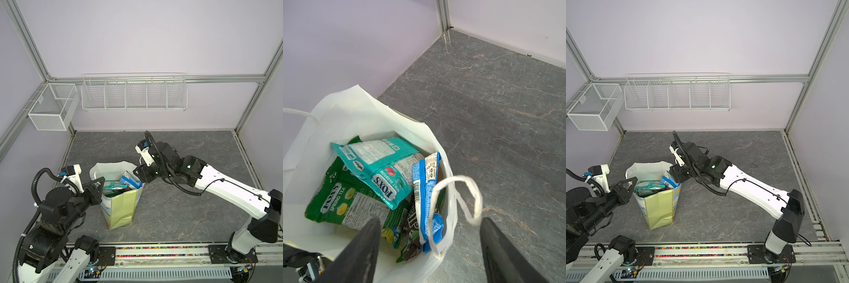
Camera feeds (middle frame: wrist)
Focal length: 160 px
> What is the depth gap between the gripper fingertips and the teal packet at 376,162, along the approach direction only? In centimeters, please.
Roughly 12.9 centimeters
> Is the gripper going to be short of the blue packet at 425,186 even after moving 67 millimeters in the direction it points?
Yes
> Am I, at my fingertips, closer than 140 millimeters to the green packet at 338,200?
No
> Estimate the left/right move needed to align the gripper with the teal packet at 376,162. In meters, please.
Left 0.076 meters
